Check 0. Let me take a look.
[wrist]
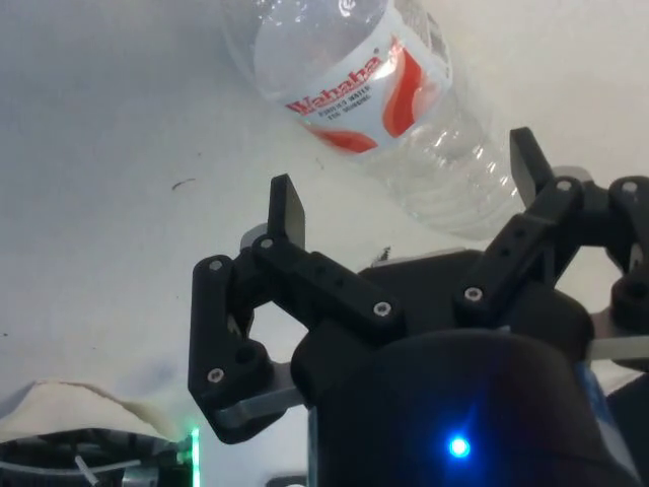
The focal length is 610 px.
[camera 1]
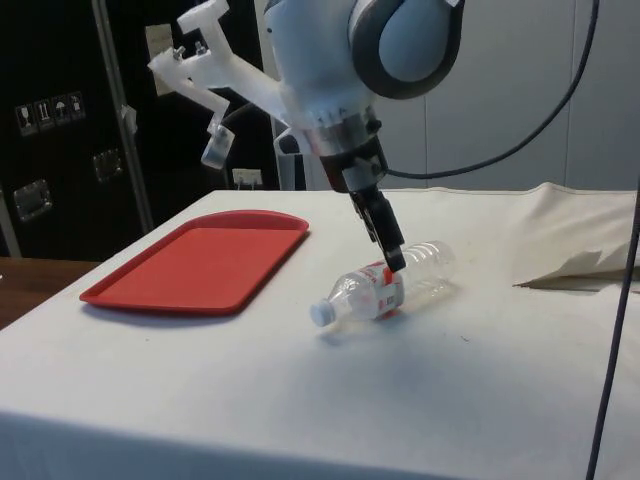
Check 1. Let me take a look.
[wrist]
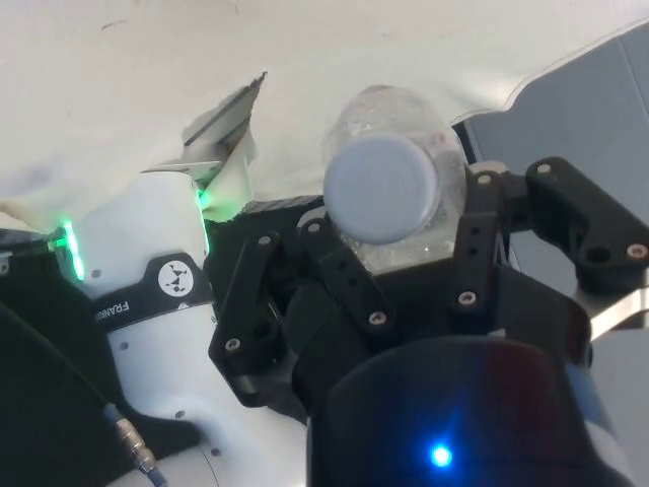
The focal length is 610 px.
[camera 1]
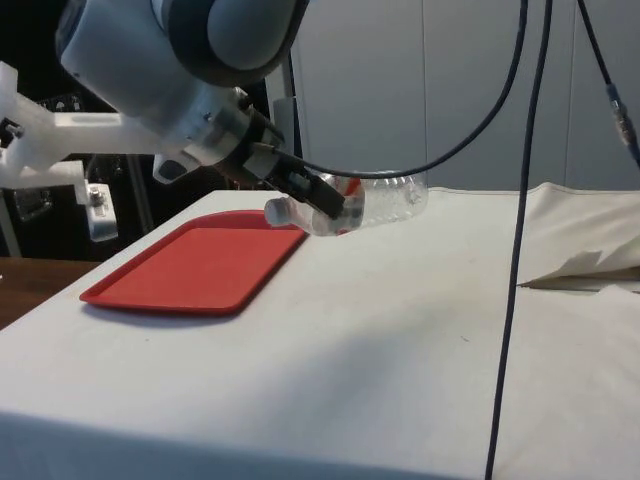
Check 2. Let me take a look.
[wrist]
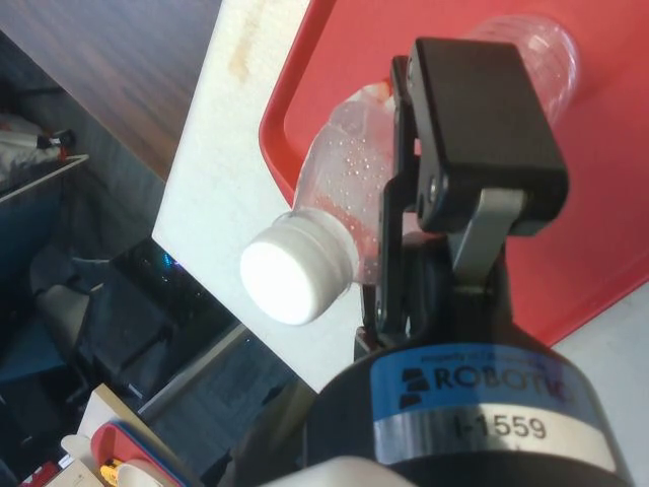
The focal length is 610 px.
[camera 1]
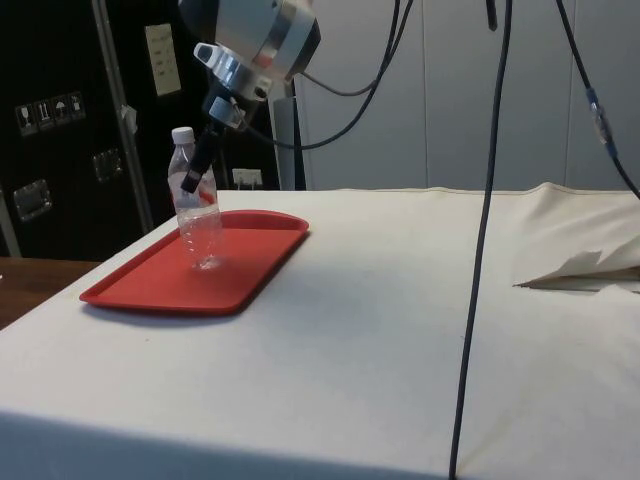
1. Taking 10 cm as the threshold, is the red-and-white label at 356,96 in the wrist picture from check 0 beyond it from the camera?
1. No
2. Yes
2
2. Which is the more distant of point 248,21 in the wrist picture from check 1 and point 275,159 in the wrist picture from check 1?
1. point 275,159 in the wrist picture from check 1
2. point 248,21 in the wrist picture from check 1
1
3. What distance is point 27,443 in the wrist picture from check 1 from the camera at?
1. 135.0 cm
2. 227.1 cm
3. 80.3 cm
3
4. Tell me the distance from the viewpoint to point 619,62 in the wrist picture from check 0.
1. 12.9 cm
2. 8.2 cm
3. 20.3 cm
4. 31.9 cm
4
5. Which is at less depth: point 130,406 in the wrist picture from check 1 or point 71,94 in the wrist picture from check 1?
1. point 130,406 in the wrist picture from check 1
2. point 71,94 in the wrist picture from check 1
2
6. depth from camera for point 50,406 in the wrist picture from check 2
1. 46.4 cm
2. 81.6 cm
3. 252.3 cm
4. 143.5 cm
3
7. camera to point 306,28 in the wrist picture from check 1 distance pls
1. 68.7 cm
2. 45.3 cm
2
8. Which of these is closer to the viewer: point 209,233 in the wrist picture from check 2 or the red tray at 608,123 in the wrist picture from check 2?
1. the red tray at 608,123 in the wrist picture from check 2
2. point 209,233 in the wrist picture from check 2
1
